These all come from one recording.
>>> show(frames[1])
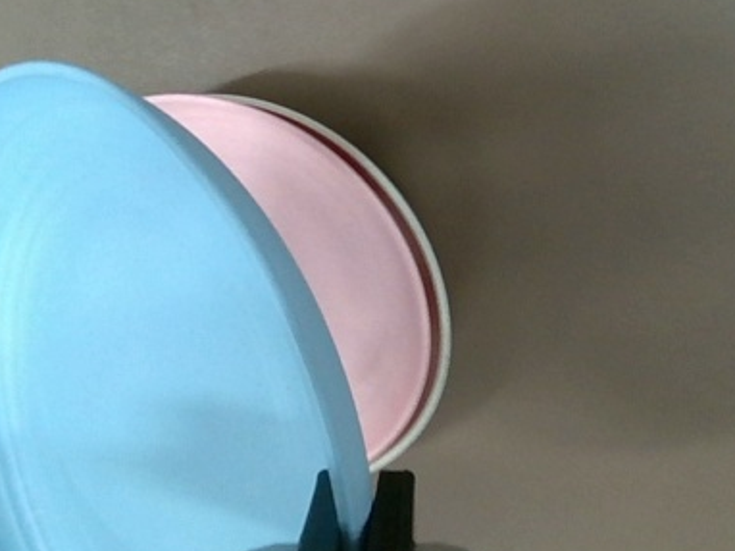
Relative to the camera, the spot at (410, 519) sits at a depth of 5.5 inches.
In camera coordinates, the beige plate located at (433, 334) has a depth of 12.1 inches.
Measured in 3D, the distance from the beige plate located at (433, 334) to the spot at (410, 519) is 6.7 inches.
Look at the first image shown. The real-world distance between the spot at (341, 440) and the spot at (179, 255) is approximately 2.9 inches.
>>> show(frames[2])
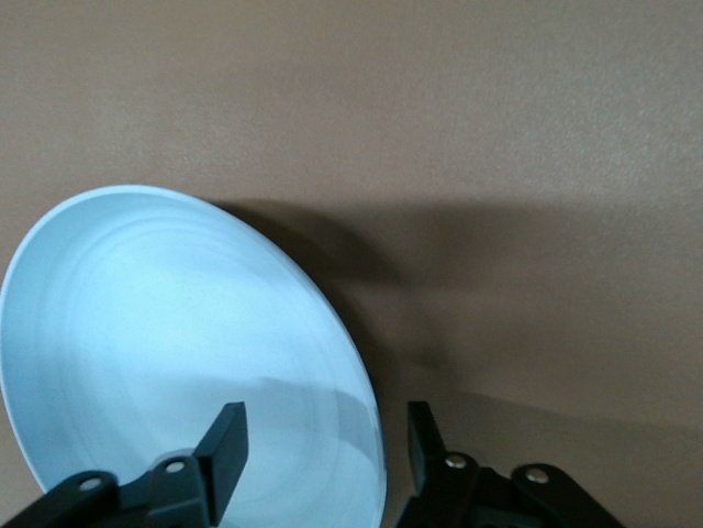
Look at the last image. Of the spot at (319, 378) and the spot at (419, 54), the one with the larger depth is the spot at (319, 378).
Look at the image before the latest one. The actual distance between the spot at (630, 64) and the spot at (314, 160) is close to 5.1 inches.
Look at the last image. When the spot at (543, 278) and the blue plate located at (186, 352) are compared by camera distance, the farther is the blue plate located at (186, 352).
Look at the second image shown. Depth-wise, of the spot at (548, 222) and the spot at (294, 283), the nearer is the spot at (548, 222).
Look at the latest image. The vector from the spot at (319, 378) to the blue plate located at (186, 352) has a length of 2.8 inches.
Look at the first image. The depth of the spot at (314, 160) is 11.7 inches.
